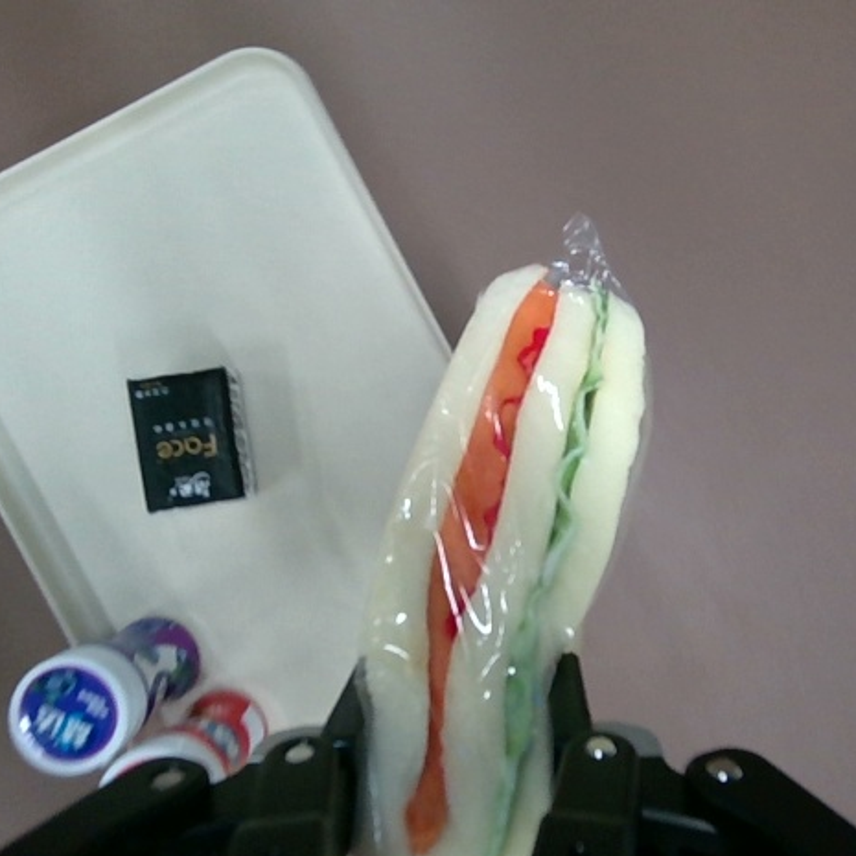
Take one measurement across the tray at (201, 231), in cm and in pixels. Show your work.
Physical size ≈ 26.7 cm
Opposite edges: (10, 525), (425, 307)
Apparent size = √((425 − 10)² + (525 − 307)²) = 469 px
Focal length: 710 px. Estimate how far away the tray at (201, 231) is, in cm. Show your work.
Distance = focal length × physical size ÷ apparent size = 710 × 26.7 ÷ 469 = 40.4 cm
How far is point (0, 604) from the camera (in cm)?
40.5
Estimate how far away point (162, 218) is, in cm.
40.4
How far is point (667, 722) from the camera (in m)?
0.413
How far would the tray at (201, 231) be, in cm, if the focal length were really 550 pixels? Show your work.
Distance = focal length × physical size ÷ apparent size = 550 × 26.7 ÷ 469 = 31.3 cm
